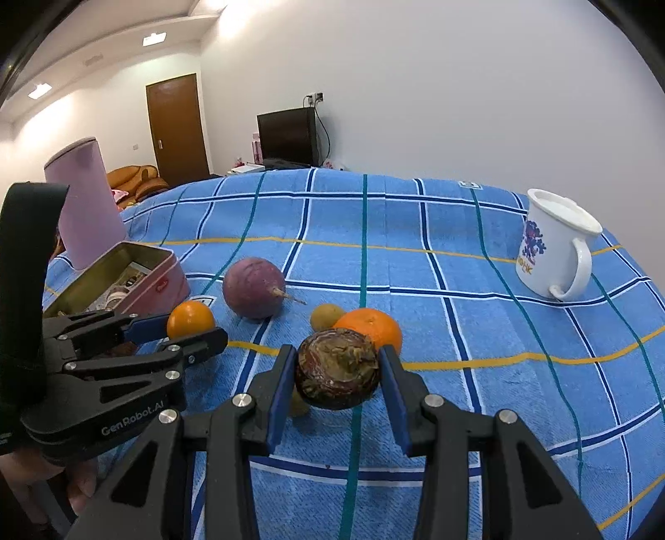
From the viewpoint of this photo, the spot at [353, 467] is 0.114 metres away.
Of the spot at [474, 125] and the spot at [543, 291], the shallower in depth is the spot at [543, 291].
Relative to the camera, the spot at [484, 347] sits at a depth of 0.167 metres.
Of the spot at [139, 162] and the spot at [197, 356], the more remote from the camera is the spot at [139, 162].
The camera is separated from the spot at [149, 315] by 0.146 metres.
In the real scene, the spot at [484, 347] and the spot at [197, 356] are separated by 0.199 metres, point to point.
